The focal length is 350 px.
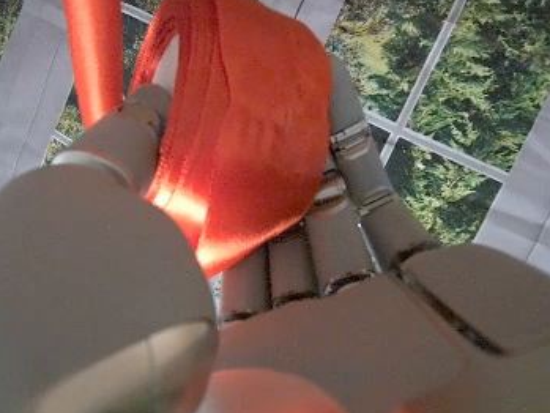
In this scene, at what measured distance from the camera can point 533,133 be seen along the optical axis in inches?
15.42

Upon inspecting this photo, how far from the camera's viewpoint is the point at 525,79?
0.40m

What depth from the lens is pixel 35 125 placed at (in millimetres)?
523

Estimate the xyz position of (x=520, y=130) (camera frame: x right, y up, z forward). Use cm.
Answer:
(25.3, 7.3, 39.4)

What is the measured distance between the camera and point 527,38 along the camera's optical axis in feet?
1.30

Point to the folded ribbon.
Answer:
(241, 106)

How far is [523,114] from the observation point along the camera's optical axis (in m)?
0.39

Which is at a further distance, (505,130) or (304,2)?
(304,2)

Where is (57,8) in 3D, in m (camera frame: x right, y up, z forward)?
(-0.342, 0.285, 0.521)

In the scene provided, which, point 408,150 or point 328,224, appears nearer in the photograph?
point 328,224

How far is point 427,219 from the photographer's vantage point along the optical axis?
40.2 centimetres

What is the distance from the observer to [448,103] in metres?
0.41

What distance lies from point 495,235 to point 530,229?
0.104ft

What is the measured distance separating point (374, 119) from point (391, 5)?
0.395 feet

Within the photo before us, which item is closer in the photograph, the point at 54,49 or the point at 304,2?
the point at 304,2

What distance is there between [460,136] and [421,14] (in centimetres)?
13.2

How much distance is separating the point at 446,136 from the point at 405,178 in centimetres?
5.9

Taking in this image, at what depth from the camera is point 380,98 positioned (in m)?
0.42
